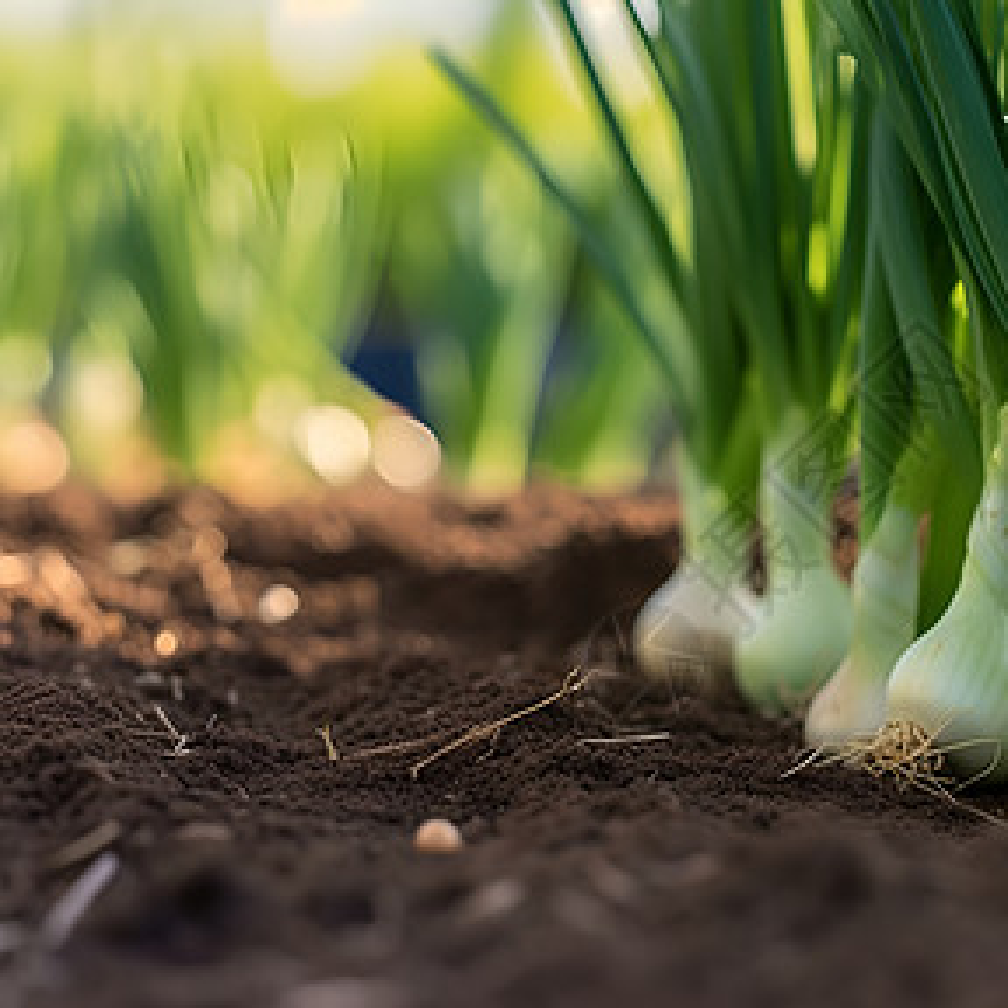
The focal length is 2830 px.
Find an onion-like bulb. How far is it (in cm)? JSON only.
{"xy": [971, 656], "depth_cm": 75.6}
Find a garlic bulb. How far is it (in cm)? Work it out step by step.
Location: (873, 635)
Opposite edges: (838, 747), (908, 509)
Size in pixels = √((908 - 838)² + (747 - 509)²) = 248 px
True size ≈ 7.1 cm
Depth = focal length · true size / size in pixels = 2830 · 7.1 / 248 = 81.0 cm
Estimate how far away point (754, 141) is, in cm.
86.7
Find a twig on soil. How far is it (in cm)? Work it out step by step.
Location: (498, 726)
Opposite edges: (411, 771), (582, 677)
Size in pixels = √((582 - 411)² + (771 - 677)²) = 195 px
True size ≈ 5.6 cm
Depth = focal length · true size / size in pixels = 2830 · 5.6 / 195 = 81.3 cm
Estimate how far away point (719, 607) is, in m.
0.919
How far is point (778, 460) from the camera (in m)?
0.892
